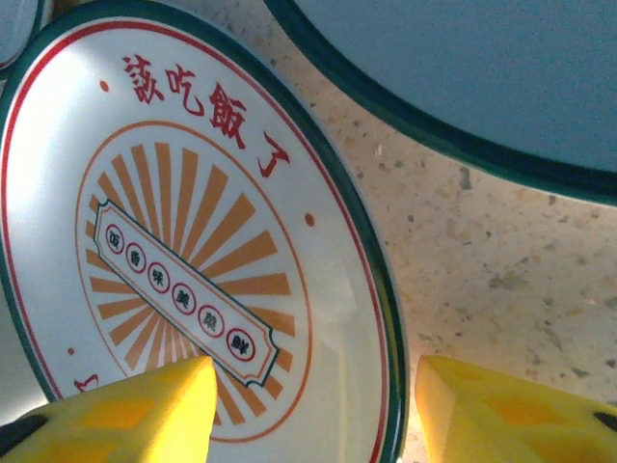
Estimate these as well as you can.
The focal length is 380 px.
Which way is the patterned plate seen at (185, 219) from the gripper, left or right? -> I'd say left.
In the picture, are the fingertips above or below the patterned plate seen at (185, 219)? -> The fingertips appear below the patterned plate seen at (185, 219) in the picture.
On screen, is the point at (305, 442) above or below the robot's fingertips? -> In the image, the point at (305, 442) is below the robot's fingertips.
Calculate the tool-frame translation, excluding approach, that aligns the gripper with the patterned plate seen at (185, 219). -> Move 4.0 centimeters left and 2.5 centimeters up.
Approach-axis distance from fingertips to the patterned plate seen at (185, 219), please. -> Still 4.0 centimeters.
